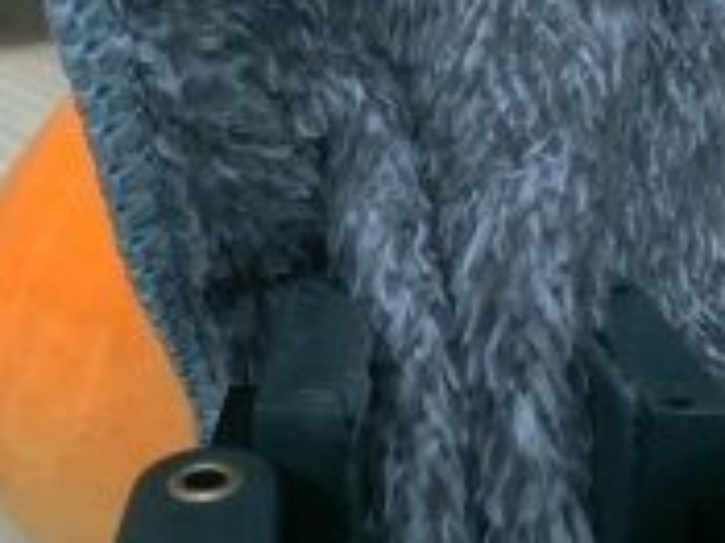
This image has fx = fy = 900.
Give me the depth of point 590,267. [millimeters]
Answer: About 89 millimeters
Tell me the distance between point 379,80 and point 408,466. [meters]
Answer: About 0.040 meters
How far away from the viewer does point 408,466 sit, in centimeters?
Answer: About 8.2 centimeters
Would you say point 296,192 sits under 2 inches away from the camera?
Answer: No
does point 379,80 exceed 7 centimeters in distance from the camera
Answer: Yes
